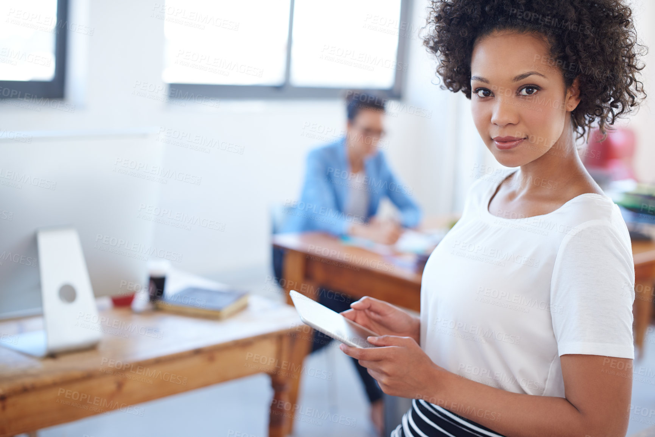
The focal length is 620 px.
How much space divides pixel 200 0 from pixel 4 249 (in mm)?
2634

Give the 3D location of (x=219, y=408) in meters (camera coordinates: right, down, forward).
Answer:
(-0.49, 0.86, 2.79)

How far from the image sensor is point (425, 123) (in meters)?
5.23

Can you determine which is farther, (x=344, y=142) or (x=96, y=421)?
(x=344, y=142)

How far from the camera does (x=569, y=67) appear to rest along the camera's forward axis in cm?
104

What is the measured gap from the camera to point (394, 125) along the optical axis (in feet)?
16.5

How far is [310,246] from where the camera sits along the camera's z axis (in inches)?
104

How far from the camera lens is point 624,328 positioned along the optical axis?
905 mm

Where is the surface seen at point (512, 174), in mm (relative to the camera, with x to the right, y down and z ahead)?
(378, -89, 1258)

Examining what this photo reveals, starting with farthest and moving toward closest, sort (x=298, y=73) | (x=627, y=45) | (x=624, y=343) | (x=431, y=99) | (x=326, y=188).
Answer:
1. (x=431, y=99)
2. (x=298, y=73)
3. (x=326, y=188)
4. (x=627, y=45)
5. (x=624, y=343)

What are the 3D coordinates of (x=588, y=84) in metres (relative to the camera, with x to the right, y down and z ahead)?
(0.45, -0.23, 1.06)

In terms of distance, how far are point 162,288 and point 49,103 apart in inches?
67.2

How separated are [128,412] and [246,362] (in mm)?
1312

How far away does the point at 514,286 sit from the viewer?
101cm

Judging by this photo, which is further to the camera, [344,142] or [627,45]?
[344,142]

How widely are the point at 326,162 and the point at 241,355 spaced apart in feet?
5.21

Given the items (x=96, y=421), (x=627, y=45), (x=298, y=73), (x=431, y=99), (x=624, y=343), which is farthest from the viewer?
(x=431, y=99)

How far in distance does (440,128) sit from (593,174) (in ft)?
5.17

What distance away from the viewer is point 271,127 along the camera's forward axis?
13.5 ft

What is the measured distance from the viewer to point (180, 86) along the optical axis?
3695 mm

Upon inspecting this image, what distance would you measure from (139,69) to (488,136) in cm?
275

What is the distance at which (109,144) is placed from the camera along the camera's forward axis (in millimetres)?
1540

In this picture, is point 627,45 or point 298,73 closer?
point 627,45
